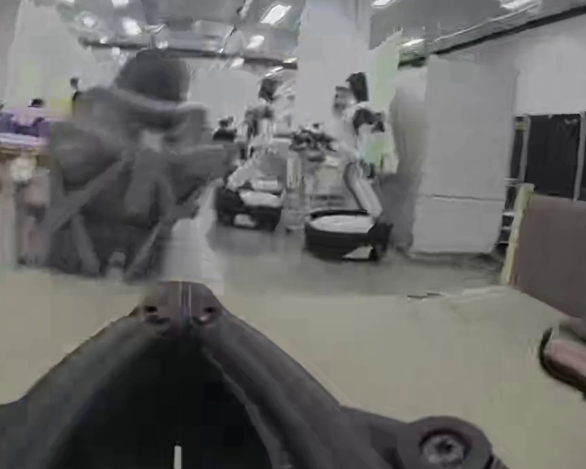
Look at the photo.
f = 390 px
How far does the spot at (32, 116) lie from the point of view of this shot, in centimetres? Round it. Looks like 171 centimetres.
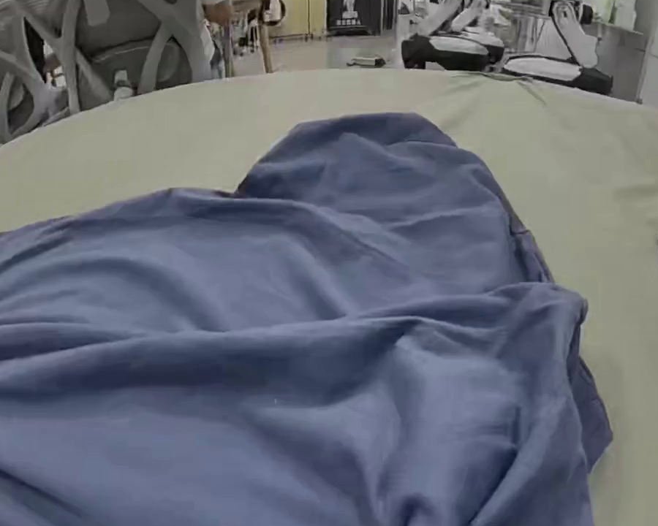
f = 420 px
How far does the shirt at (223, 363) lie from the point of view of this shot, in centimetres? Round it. Looks like 17 centimetres.
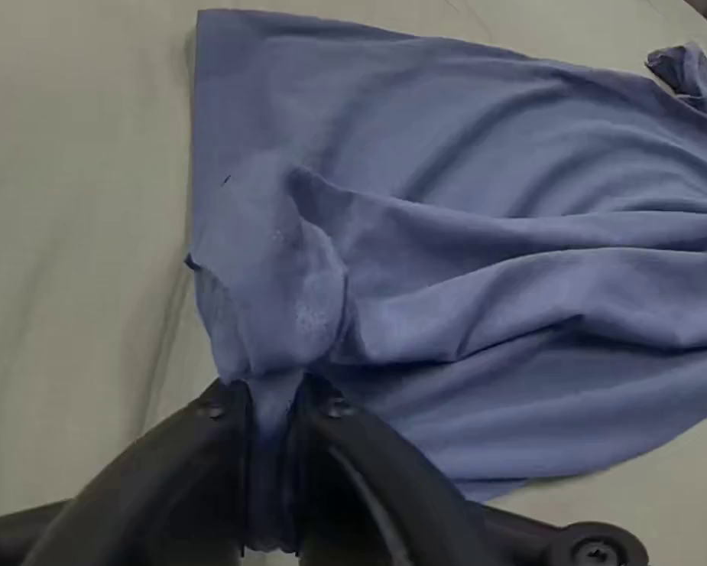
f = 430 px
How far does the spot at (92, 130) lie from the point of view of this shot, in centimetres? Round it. Looks like 18 centimetres.
